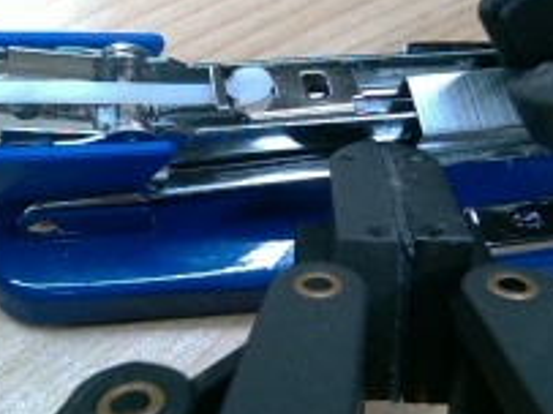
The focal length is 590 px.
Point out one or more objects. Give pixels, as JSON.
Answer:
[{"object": "open blue metal stapler", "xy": [287, 254]}]

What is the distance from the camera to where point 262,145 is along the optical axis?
0.100m

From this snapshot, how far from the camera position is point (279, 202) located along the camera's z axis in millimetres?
107

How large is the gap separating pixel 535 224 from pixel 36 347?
3.67 inches

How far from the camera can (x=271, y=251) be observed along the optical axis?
106mm

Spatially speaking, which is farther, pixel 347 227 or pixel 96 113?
pixel 96 113

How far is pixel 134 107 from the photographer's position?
9.4 centimetres

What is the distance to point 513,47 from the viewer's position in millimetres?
102

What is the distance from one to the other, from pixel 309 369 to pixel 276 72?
0.067 metres

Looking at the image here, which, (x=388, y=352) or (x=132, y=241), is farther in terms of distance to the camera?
(x=132, y=241)

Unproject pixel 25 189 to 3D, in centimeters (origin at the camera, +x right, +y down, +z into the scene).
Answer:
(-3.8, -0.3, 9.2)

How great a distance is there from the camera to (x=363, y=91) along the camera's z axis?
0.102 metres

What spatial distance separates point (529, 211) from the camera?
0.112 meters

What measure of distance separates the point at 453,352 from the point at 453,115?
0.051 m

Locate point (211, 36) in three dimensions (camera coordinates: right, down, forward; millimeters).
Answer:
(-16, -43, 149)

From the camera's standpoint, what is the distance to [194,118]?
0.315ft

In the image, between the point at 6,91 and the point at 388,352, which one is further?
the point at 6,91
